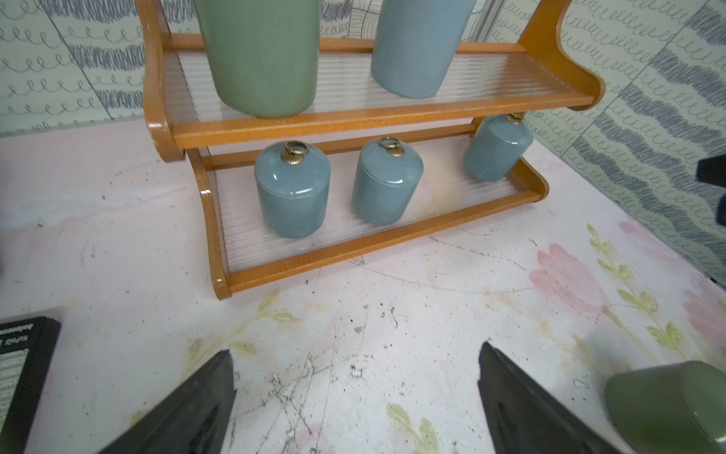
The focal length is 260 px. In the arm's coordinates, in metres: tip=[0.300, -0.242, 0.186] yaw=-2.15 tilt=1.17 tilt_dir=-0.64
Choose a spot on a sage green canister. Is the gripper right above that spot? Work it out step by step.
Sage green canister: at (261, 36)
Going straight down, the gripper lands at: (327, 412)
Error right in the picture ≈ -0.066 m
Error up in the picture ≈ 0.154 m
Picture right, in the arm's axes = (cos(yaw), sin(yaw)) = (cos(-2.15), sin(-2.15)) = (-0.547, -0.837)
Picture up, in the arm's axes = (-sin(yaw), cos(yaw)) = (0.837, -0.547)
Move = error right · picture right + error up · picture up = -0.066 · (-0.547, -0.837) + 0.154 · (0.837, -0.547) = (0.165, -0.029) m
Goal = tip + move = (0.300, -0.242) + (0.165, -0.029) = (0.465, -0.271) m
Length of the move = √(0.165² + (-0.029)²) = 0.168 m
Lined up (within 0.02 m)? 0.168 ≥ 0.02, so no
